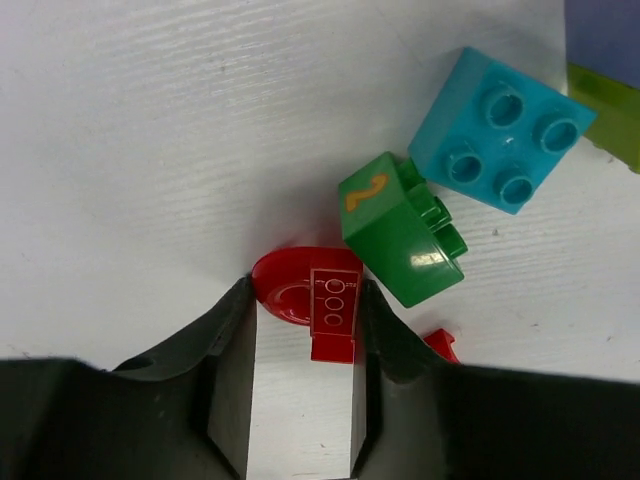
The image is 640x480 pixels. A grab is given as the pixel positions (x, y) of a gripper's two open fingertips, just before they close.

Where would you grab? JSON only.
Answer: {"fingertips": [[382, 108], [511, 225]]}

